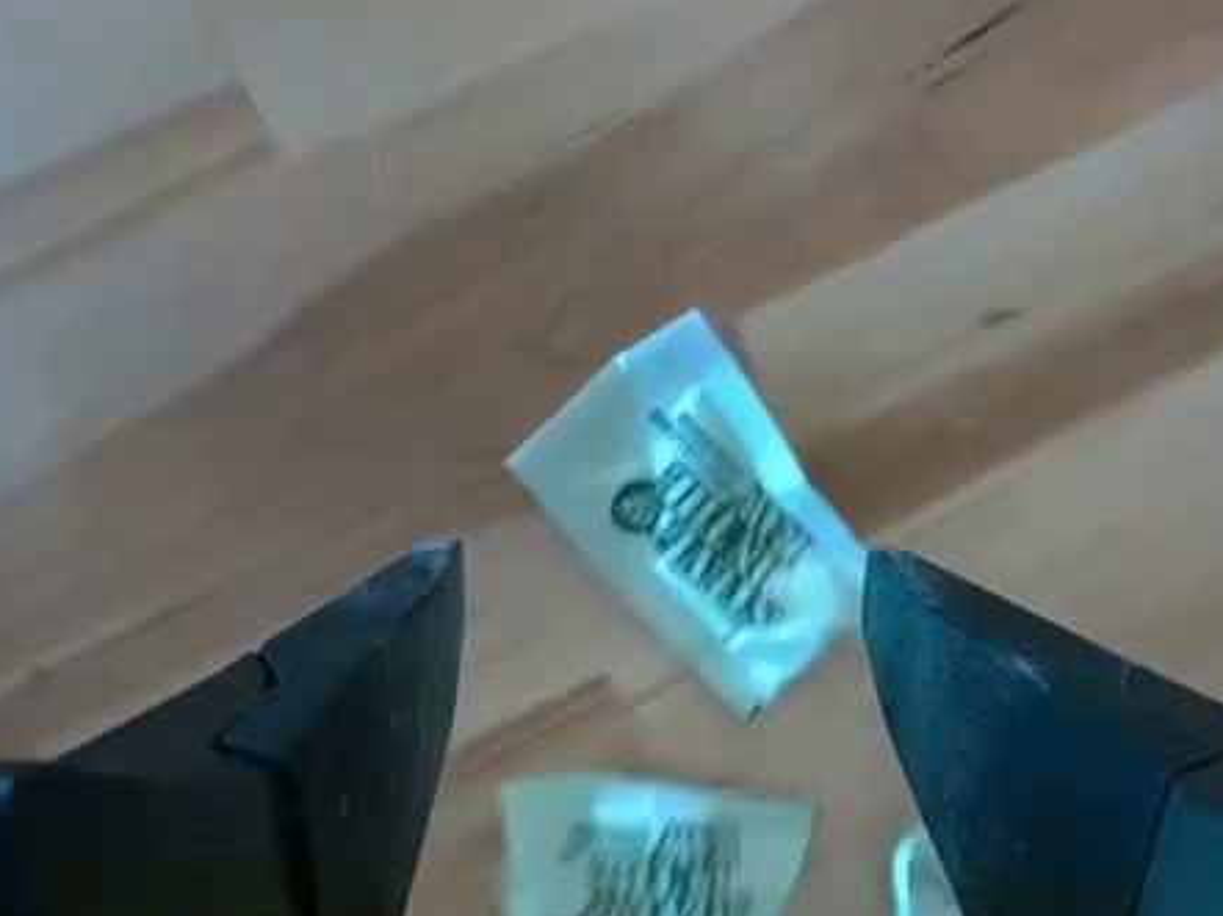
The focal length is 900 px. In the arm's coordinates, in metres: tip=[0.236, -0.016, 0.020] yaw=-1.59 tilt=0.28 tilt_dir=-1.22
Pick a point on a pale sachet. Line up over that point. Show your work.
Pale sachet: at (659, 471)
Spot straight below the gripper: (616, 522)
Gap right in the picture ≈ 0.007 m
Gap up in the picture ≈ 0.008 m
Picture right, in the arm's axes = (cos(yaw), sin(yaw)) = (cos(-1.59), sin(-1.59)) = (-0.019, -1.000)
Picture up, in the arm's axes = (-sin(yaw), cos(yaw)) = (1.000, -0.019)
Move = gap right × picture right + gap up × picture up = 0.007 × (-0.019, -1.000) + 0.008 × (1.000, -0.019) = (0.008, -0.007) m
Goal = tip + move = (0.236, -0.016) + (0.008, -0.007) = (0.244, -0.023) m
Distance to move = √(0.008² + (-0.007)²) = 0.011 m
Lined up before the move (within 0.02 m)? 0.011 < 0.02, so yes
